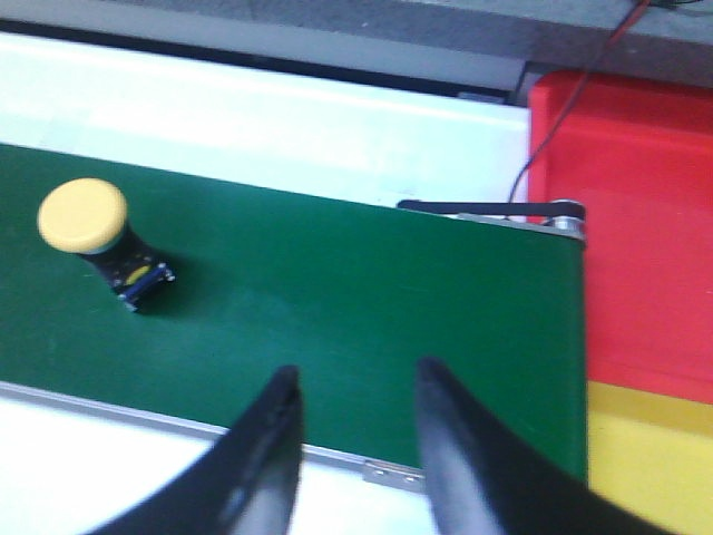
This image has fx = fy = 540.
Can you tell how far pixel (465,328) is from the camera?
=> about 12.1 inches
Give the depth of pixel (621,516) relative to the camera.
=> about 2.4 inches
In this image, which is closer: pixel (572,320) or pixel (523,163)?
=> pixel (572,320)
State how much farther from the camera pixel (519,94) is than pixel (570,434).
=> about 7.5 inches
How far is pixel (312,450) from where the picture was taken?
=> about 11.0 inches
